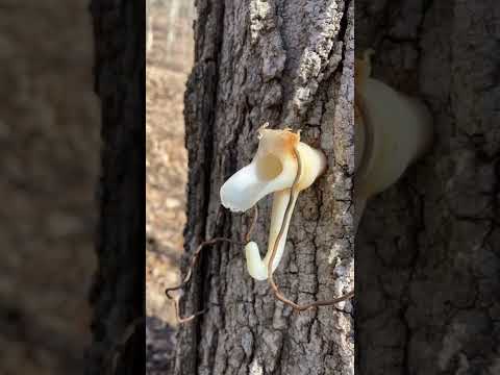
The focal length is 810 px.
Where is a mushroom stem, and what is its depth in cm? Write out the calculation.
Position in the image: (273, 234)
Edges: (254, 278), (289, 189)
Apparent span = √((289 − 254)² + (278 − 189)²) = 96 px
Real span ≈ 6.6 cm
Depth = focal length × real span / apparent span = 810 × 6.6 / 96 = 55.7 cm
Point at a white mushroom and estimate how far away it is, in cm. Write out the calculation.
Position in the image: (275, 181)
Edges: (248, 271), (289, 130)
Apparent span = √((289 − 248)² + (271 − 130)²) = 147 px
Real span ≈ 9.9 cm
Depth = focal length × real span / apparent span = 810 × 9.9 / 147 = 54.6 cm
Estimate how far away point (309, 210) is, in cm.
61.9
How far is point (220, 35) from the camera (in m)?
0.72
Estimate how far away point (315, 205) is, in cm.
61.4
